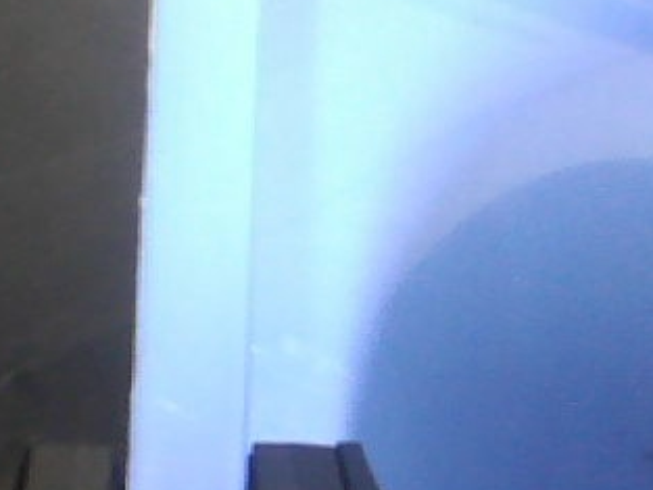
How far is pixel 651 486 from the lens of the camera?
0.21 meters

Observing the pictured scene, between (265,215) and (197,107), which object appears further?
(265,215)

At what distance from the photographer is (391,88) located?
0.637 feet

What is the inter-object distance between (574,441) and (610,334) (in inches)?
0.84

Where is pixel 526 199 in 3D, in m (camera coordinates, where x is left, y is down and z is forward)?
(-0.036, -0.008, 0.195)

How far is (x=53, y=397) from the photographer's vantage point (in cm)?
30.6

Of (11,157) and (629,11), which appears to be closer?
(629,11)

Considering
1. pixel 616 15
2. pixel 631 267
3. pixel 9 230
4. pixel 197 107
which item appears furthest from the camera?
pixel 9 230

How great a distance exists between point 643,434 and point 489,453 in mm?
35

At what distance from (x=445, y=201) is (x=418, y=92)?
21 mm

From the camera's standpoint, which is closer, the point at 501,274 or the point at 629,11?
the point at 501,274

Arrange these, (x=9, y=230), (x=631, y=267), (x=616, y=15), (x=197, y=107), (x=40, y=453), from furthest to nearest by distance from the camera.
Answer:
(x=9, y=230)
(x=616, y=15)
(x=631, y=267)
(x=197, y=107)
(x=40, y=453)

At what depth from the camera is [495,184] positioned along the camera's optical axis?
19.4cm

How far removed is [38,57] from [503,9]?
0.611 ft

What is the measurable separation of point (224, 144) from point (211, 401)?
1.20 inches

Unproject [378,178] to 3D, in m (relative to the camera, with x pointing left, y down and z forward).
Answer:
(-0.009, -0.012, 0.189)

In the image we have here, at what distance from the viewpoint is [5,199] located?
323mm

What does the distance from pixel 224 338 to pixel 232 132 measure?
2.5 centimetres

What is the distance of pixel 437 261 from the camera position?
0.616 feet

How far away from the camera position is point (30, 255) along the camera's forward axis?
0.32 meters

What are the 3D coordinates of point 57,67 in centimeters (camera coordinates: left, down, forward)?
(9.2, -6.1, 34.7)

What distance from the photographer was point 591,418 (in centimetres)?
20.3

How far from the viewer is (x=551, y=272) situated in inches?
7.67
